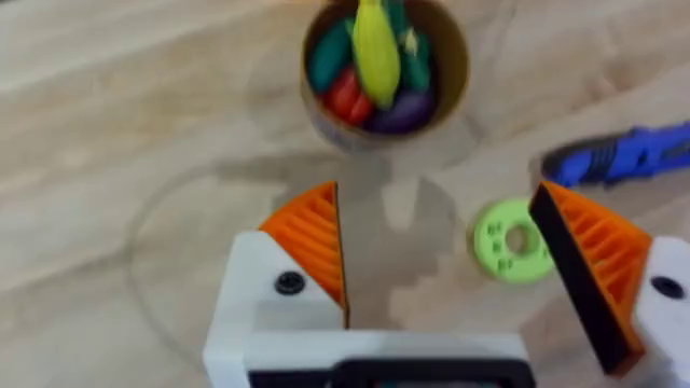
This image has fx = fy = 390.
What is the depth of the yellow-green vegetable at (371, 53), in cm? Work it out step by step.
Physical span ≈ 3.4 cm
Edges: (356, 57), (396, 49)
Span in the image = √((396 − 356)² + (57 − 49)²) = 41 px
Distance = focal length × physical span ÷ span in the image = 390 × 3.4 ÷ 41 = 32.3 cm
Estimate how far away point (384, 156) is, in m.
0.423
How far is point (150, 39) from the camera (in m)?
0.419
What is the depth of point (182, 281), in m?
0.385
